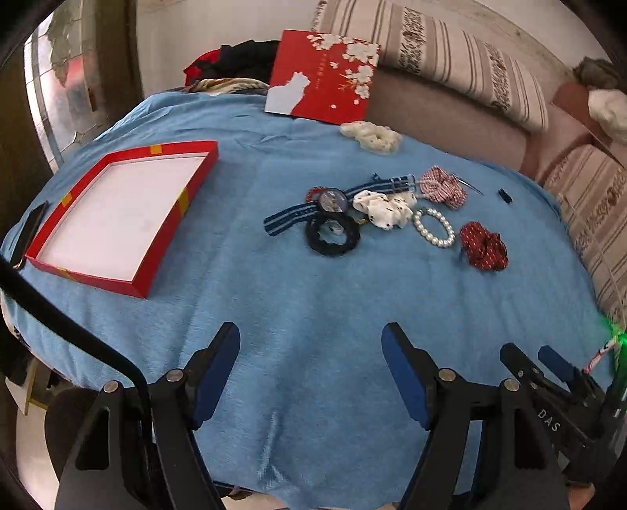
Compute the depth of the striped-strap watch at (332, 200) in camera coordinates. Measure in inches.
11.6 inches
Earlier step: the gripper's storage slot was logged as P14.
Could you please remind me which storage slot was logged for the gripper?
The storage slot was logged as P14.
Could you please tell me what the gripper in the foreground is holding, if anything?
Nothing; its jaws are empty.
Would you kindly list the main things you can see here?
I can see a blue cloth, a red box and a floral red panel, several scrunchies, a watch, a pearl-like bracelet, a phone-like dark object, striped cushions and black grippers.
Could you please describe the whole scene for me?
A blue cloth is spread over a surface, with hair scrunchies, a watch and a pearl-like bracelet grouped on it. An open red box with a pale inside lies to the left, and a red panel with white flowers stands at the back. Striped cushions are behind and to the right, and dark gripper jaws reach in from the bottom.
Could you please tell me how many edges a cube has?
A cube has twelve edges.
